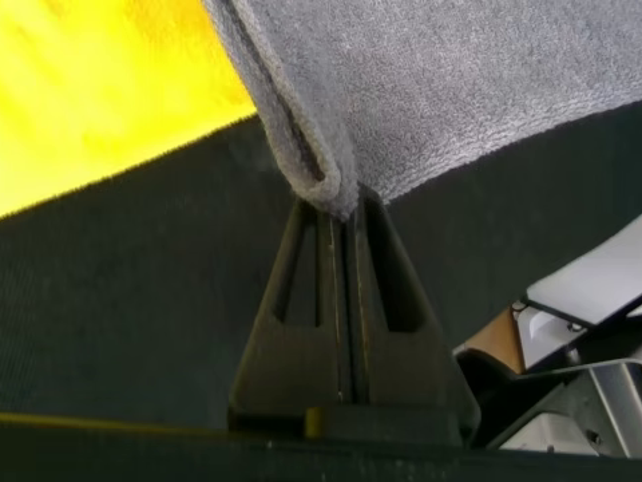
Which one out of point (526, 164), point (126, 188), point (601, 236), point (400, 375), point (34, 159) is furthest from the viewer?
point (601, 236)

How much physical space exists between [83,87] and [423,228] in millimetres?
192

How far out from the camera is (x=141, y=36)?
17.7 cm

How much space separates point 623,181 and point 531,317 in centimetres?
91.6

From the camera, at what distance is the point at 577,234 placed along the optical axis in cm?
32.5

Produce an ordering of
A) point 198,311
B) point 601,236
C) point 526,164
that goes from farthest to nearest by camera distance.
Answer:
point 601,236, point 526,164, point 198,311

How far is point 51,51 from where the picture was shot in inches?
6.41

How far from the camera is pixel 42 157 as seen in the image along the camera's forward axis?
167mm

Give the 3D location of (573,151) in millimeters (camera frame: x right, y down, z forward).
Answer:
(171, -61, 308)

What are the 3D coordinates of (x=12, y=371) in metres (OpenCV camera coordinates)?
(-0.135, 0.057, 0.178)

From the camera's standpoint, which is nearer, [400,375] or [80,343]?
[400,375]

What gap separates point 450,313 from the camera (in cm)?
28.4

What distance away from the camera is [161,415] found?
21.1 cm

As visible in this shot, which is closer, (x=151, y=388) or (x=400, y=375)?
(x=400, y=375)

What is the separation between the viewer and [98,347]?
192mm

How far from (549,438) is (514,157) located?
0.229 meters

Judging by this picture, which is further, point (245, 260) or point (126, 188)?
point (245, 260)

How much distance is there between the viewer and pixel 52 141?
6.61 inches

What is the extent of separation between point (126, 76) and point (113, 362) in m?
0.130

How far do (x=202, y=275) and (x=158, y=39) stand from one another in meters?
0.108

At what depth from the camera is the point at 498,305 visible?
30.1 centimetres

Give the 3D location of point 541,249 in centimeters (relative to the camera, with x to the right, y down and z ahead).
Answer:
(15.1, 0.6, 31.1)
